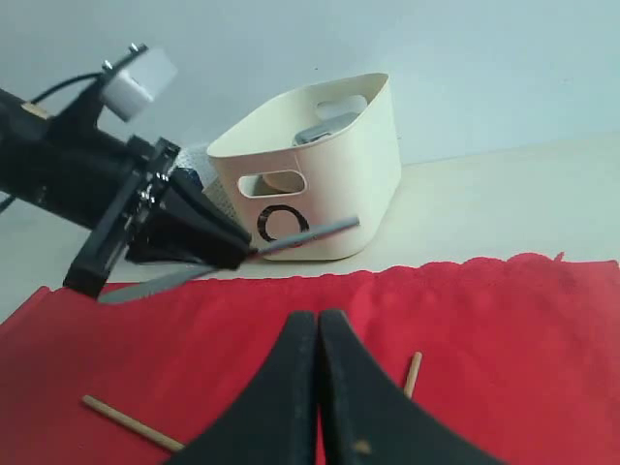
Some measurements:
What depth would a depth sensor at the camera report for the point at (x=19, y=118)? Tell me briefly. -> Roughly 265 millimetres.
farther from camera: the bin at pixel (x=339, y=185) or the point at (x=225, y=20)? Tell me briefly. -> That's the point at (x=225, y=20).
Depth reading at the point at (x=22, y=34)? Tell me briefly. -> Its depth is about 737 millimetres.
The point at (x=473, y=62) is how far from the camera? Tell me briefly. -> Around 601 millimetres.
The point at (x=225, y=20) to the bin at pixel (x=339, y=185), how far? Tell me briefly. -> Close to 316 millimetres.
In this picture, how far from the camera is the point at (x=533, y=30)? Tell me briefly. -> Looks like 565 millimetres.
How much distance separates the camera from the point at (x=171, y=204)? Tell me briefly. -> Approximately 288 millimetres.
